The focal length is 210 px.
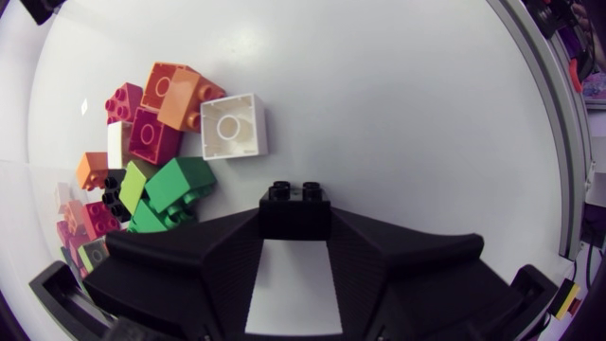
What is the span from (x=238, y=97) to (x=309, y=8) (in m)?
0.082

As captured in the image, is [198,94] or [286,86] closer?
[198,94]

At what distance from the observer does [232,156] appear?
0.104 meters

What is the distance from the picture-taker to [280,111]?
125 mm

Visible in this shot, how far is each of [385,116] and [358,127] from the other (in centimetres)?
1.8

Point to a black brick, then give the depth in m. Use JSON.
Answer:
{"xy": [295, 210], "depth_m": 0.093}

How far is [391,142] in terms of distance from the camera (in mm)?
117

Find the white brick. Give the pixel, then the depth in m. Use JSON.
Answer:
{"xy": [233, 127], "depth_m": 0.109}

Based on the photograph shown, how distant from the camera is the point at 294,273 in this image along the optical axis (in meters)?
0.124

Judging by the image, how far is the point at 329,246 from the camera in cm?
9.4

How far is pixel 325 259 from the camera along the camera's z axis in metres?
0.122

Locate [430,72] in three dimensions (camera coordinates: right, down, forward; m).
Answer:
(0.089, -0.054, 0.112)

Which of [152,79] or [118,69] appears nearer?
[152,79]

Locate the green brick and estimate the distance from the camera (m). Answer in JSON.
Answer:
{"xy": [180, 185], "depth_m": 0.100}

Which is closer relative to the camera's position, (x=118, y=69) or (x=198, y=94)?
(x=198, y=94)

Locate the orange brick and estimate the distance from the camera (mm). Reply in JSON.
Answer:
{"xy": [180, 90], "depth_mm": 100}

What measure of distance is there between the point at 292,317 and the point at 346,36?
0.199 metres

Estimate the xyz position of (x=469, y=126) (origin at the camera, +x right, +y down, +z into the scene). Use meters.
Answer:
(0.118, -0.019, 0.109)

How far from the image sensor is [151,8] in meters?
0.142

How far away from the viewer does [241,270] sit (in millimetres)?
66

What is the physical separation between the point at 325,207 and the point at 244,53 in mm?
107
